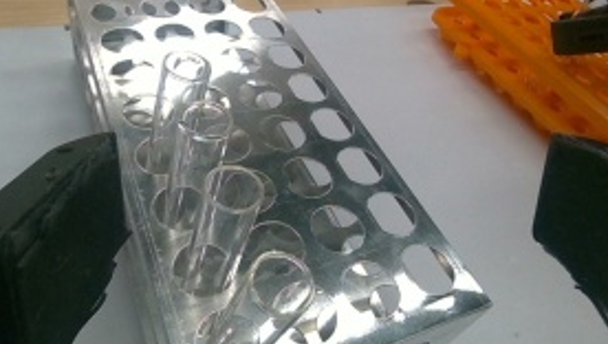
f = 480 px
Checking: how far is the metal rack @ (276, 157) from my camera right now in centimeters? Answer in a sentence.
The camera is separated from the metal rack @ (276, 157) by 18.0 centimeters.

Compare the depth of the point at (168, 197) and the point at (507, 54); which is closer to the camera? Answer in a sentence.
The point at (168, 197) and the point at (507, 54) differ in depth, and the closer of them is the point at (168, 197).

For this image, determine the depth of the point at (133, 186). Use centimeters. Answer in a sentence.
Seen from the camera, the point at (133, 186) lies at a depth of 15.7 centimeters.

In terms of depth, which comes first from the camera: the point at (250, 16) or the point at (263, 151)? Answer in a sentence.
Measured from the camera, the closer of the point at (250, 16) and the point at (263, 151) is the point at (263, 151).

